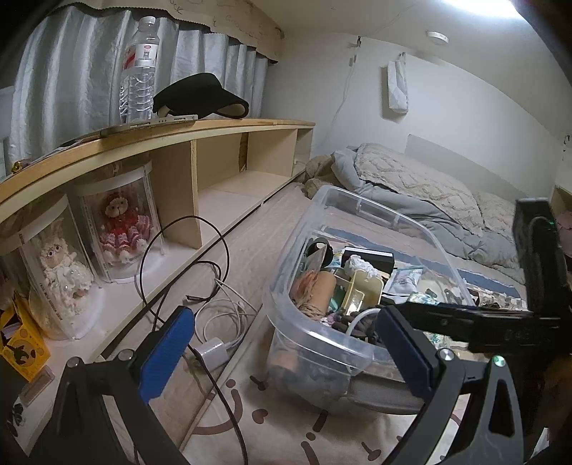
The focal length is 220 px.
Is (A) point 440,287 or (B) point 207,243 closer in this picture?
(A) point 440,287

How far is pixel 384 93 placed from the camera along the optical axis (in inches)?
36.34

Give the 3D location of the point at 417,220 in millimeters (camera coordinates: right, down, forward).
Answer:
(551, -104, 780)

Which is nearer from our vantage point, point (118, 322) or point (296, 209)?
point (118, 322)

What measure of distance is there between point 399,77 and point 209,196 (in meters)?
1.124

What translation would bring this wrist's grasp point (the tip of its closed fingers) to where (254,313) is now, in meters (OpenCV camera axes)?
(-0.054, 0.090, 0.261)

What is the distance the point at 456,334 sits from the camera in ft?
0.292

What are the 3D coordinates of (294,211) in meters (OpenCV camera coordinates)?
(0.038, -0.123, 0.783)

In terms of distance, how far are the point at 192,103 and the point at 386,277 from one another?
0.535m

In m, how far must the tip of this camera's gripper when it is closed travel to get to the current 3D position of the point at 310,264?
0.164

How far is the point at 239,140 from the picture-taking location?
3.079ft

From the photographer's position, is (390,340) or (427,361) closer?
(427,361)

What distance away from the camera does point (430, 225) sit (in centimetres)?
76.0

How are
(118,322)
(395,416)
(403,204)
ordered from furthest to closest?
(403,204)
(118,322)
(395,416)

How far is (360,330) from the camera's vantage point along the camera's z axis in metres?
0.207

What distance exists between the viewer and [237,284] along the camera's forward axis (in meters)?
0.449

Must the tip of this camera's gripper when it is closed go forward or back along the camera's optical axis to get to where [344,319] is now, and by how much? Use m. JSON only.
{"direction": "forward", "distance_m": 0.101}

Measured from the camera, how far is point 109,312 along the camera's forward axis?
290 millimetres

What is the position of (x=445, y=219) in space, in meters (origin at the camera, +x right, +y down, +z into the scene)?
(0.679, -0.110, 0.739)

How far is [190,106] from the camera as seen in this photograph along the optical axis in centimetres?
36.2

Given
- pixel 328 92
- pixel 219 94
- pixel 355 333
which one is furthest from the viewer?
pixel 328 92

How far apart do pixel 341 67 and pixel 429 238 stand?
1140mm

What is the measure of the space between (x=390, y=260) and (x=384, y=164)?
593 millimetres

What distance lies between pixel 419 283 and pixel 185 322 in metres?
0.391

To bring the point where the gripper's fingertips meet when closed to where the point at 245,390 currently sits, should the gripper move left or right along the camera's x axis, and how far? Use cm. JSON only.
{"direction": "left", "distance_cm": 5.2}

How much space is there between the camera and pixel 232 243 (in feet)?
1.892
